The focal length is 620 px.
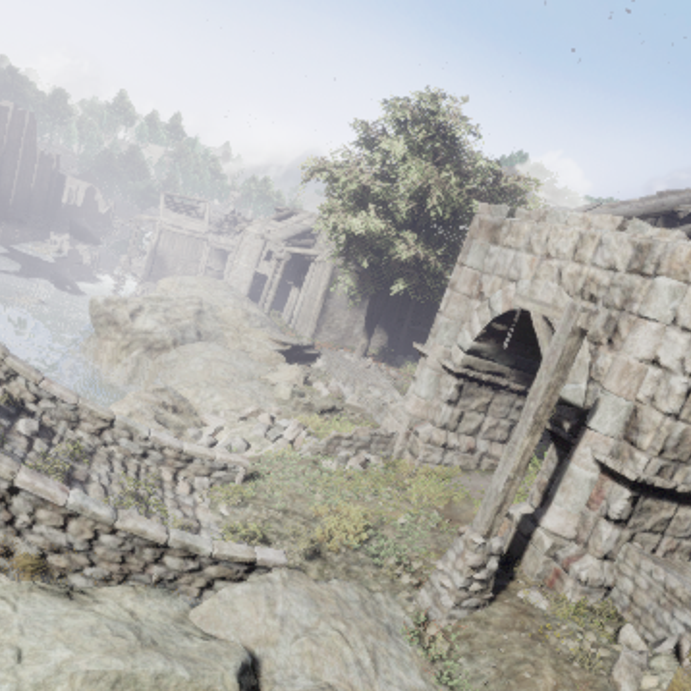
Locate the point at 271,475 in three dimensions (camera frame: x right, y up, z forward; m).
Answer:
(-1.62, -2.92, 13.34)

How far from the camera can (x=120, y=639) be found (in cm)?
696

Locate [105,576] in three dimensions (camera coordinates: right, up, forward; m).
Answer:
(-3.45, -3.34, 8.56)

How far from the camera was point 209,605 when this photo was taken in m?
8.31

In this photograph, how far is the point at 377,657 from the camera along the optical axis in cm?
777

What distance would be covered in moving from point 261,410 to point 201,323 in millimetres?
11022

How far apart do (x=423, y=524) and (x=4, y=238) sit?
66.4m

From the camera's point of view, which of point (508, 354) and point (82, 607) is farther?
point (508, 354)

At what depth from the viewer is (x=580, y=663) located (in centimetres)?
769

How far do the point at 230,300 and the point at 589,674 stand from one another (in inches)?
1229

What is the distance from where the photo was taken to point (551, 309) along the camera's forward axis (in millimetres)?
8937

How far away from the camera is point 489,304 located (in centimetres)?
1376

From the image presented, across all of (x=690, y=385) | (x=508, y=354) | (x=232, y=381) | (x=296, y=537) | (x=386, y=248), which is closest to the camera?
(x=690, y=385)

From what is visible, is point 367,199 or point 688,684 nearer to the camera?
point 688,684

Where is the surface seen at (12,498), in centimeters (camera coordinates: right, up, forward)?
(-436, -204, 795)

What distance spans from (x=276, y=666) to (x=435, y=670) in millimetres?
2200

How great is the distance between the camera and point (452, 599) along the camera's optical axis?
873 cm

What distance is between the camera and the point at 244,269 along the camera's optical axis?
2099 inches

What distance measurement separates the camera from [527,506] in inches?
433

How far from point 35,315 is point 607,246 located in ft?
92.2

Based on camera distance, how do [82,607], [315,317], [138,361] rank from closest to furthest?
[82,607], [138,361], [315,317]

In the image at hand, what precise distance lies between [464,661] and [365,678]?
1584 mm

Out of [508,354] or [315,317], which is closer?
[508,354]
